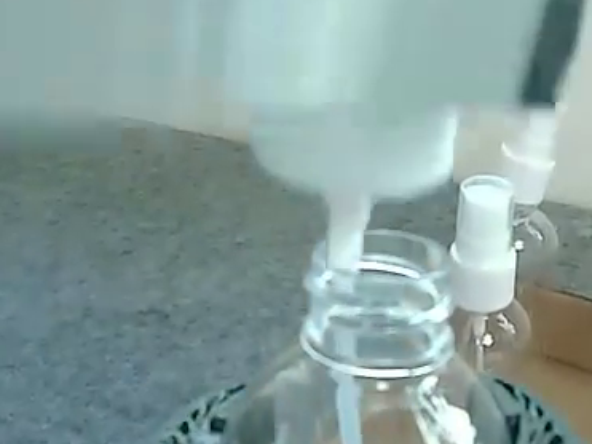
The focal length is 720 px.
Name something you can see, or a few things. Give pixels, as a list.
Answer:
- clear bottle (377, 337)

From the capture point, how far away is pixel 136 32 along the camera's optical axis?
59.1 centimetres

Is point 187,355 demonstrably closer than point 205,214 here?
Yes

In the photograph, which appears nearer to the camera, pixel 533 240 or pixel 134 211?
pixel 533 240

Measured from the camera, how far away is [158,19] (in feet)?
1.878

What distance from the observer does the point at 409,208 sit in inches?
18.67

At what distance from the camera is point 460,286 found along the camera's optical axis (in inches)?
9.05

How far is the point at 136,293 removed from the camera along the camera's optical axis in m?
0.431

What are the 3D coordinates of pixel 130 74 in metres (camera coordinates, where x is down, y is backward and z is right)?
(-0.119, -0.617, -0.133)

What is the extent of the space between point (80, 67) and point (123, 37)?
0.064m

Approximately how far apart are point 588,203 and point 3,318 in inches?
14.24

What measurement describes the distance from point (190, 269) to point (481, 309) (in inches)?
9.79

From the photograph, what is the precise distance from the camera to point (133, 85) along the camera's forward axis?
621 millimetres

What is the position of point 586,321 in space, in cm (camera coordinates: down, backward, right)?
(4.7, -32.1, 13.5)

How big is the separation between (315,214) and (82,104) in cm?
28.4

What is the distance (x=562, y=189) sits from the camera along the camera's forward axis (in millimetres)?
464

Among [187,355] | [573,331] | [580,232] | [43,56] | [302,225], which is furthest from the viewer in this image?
[43,56]

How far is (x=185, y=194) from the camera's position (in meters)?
0.524
